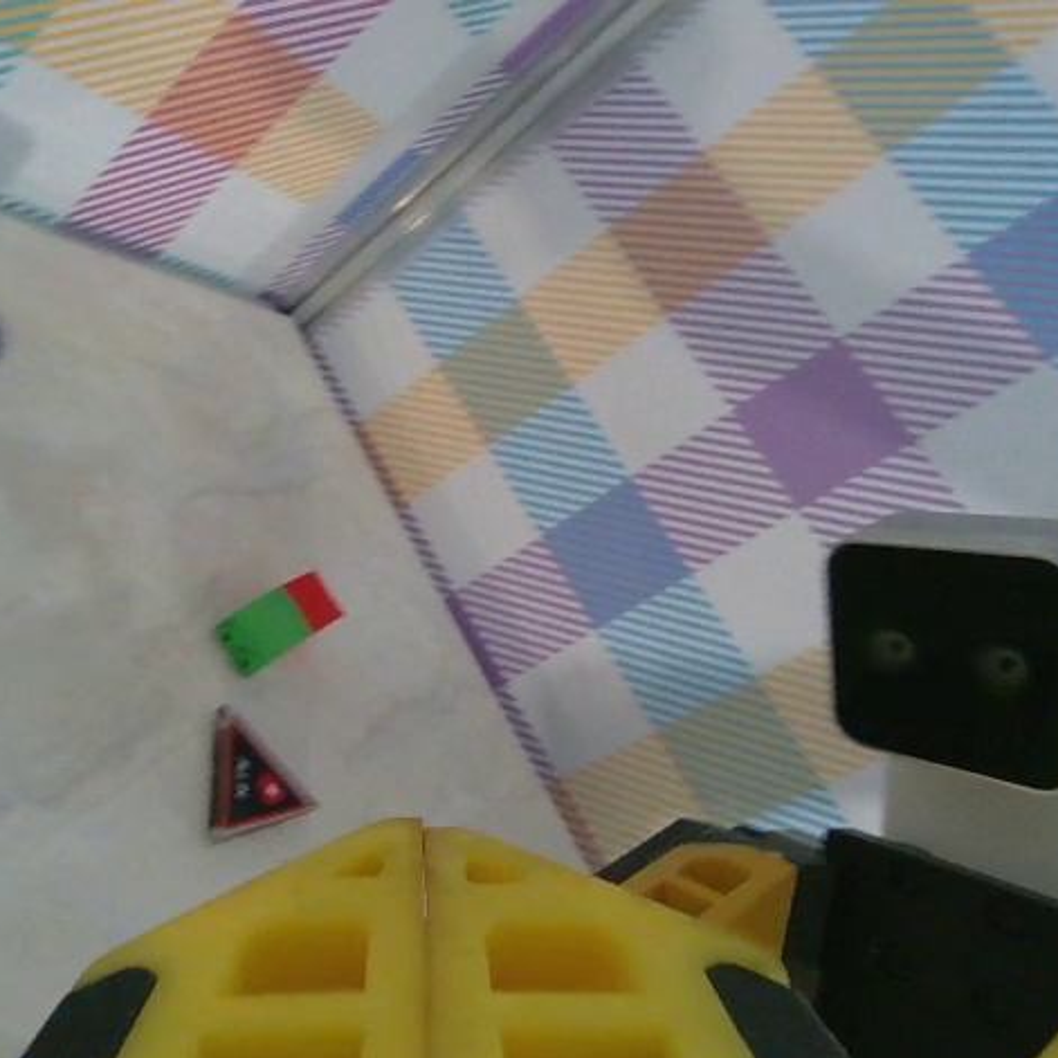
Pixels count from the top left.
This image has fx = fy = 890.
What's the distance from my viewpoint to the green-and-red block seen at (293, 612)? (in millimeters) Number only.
468
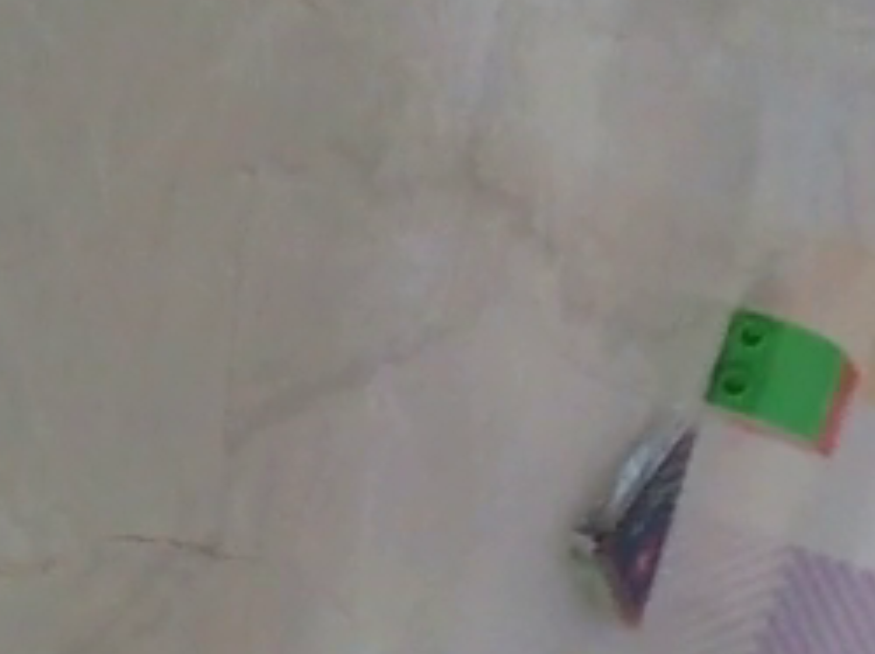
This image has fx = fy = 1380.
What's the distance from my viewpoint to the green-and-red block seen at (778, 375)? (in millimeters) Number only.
426
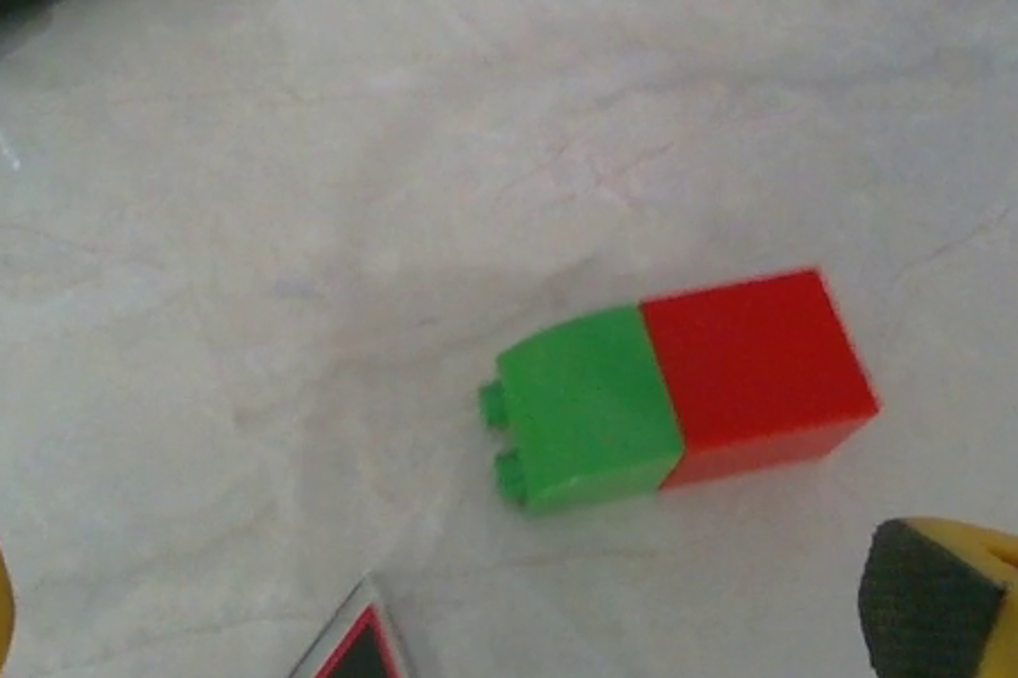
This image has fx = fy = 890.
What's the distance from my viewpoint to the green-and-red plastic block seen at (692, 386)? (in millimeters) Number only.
169
